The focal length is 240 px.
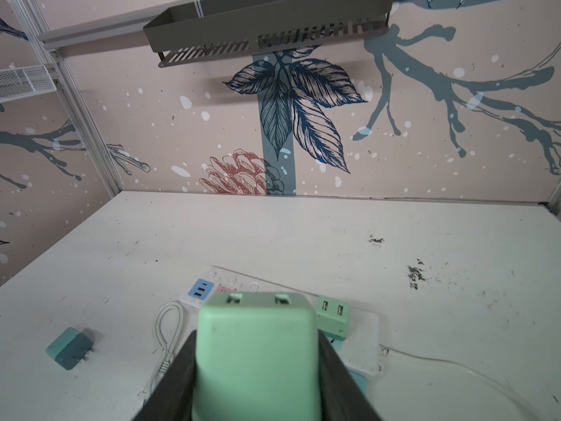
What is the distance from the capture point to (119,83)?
609mm

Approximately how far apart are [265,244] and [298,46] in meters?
0.343

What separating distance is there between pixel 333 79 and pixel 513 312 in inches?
19.04

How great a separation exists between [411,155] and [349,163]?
135mm

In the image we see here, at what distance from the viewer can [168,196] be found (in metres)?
0.697

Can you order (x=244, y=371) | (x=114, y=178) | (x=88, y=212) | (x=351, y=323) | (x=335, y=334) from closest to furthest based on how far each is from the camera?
(x=244, y=371), (x=335, y=334), (x=351, y=323), (x=88, y=212), (x=114, y=178)

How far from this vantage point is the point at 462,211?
1.810 ft

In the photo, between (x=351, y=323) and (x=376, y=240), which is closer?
(x=351, y=323)

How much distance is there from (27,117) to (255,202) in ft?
2.053

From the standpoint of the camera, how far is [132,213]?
642 millimetres

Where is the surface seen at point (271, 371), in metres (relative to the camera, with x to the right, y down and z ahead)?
(-0.003, 0.047, 0.074)

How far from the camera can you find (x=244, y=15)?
34.7 cm

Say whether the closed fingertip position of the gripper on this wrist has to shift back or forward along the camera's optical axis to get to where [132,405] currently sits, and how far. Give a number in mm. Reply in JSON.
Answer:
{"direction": "forward", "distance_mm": 197}

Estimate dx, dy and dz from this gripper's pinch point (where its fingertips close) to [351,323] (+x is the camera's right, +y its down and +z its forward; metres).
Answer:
(0.105, 0.094, 0.240)

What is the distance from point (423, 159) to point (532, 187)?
22.5 cm

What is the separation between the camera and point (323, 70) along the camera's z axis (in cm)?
52.5

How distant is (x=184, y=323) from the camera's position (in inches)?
14.77

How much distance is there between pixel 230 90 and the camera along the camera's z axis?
57.7 centimetres

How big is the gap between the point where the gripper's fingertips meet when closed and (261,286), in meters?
0.304

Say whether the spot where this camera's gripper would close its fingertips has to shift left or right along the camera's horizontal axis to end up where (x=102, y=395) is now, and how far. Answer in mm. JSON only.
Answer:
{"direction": "left", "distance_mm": 230}

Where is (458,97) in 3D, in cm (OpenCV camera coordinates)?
(35.4, -21.4, 50.8)

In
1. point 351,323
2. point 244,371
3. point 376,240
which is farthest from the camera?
point 376,240

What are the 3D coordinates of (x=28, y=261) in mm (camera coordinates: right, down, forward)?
(-664, 127, 560)

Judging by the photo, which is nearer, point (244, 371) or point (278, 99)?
point (244, 371)

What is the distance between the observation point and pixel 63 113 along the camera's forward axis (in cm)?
62.3

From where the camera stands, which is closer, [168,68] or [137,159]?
[168,68]

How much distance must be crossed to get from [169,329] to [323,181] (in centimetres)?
48.5
